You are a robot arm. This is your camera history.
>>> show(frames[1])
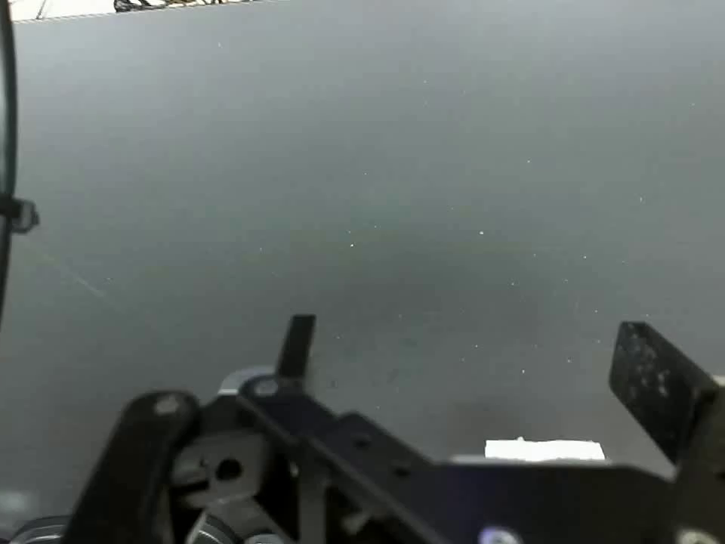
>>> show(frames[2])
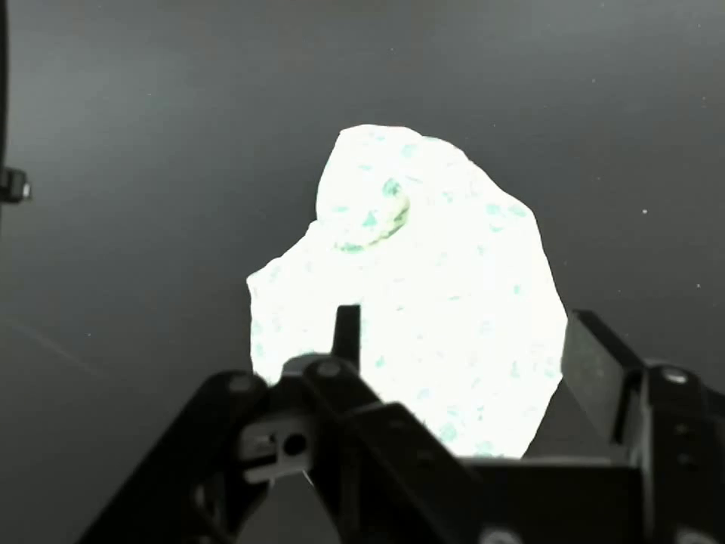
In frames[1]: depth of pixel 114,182 516 millimeters
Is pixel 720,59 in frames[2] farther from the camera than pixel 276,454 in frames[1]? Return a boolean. true
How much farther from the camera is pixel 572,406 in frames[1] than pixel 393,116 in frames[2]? 224 millimeters
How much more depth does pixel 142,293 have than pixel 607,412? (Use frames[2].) 221 millimeters
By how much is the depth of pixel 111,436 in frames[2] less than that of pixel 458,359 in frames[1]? 181 millimeters
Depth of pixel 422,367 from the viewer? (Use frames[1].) 555 millimeters
